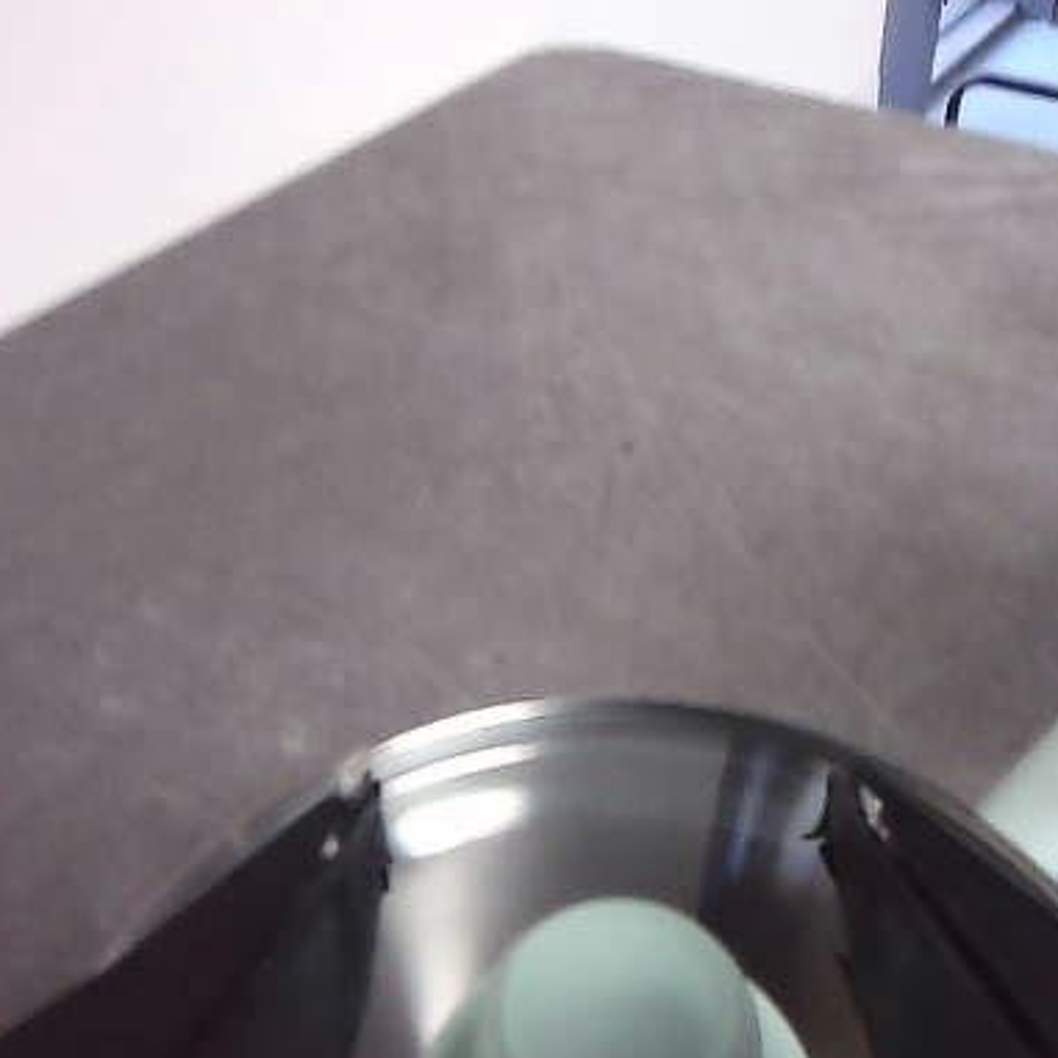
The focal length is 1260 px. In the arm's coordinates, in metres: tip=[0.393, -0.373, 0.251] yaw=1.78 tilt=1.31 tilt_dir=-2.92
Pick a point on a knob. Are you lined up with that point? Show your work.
Knob: at (617, 1051)
Where the gripper would land if lowered straight down: (635, 985)
Error right in the picture ≈ -0.003 m
Error up in the picture ≈ -0.008 m
Picture right, in the arm's axes = (cos(yaw), sin(yaw)) = (cos(1.78), sin(1.78)) = (-0.208, 0.978)
Picture up, in the arm's axes = (-sin(yaw), cos(yaw)) = (-0.978, -0.208)
Move = error right · picture right + error up · picture up = -0.003 · (-0.208, 0.978) + (-0.008) · (-0.978, -0.208) = (0.008, -0.001) m
New position = tip + move = (0.393, -0.373) + (0.008, -0.001) = (0.401, -0.374) m
Length of the move = √(0.008² + (-0.001)²) = 0.008 m
Lined up (within 0.02 m)? 0.008 < 0.02, so yes
